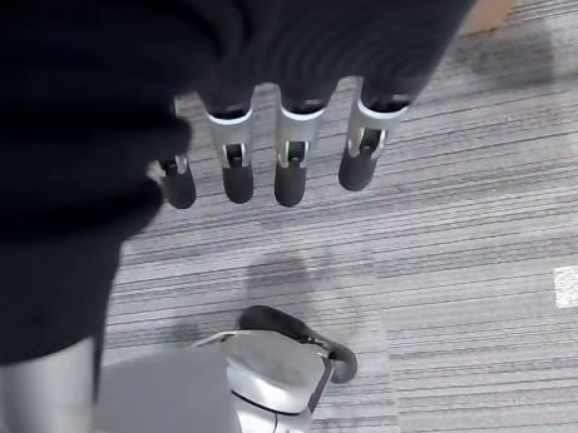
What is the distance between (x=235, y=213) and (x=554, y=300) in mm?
467

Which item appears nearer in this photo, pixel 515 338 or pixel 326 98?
pixel 326 98

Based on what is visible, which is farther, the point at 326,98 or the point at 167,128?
the point at 326,98

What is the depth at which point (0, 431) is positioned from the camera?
0.060 meters

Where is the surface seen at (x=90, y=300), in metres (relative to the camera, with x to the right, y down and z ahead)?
(-0.034, 0.015, 0.064)

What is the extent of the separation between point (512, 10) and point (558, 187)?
263 millimetres

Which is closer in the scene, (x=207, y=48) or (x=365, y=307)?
(x=207, y=48)

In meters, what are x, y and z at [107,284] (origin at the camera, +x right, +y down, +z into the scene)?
(-0.034, 0.013, 0.070)

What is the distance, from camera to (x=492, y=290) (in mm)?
603

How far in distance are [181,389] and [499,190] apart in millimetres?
569

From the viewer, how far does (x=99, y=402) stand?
0.157m

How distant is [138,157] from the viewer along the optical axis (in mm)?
62

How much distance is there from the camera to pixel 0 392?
5.7 cm

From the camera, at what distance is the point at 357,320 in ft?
1.990

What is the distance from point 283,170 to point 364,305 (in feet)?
1.485

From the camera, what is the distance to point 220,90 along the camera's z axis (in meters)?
0.100

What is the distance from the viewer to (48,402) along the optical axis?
0.063m
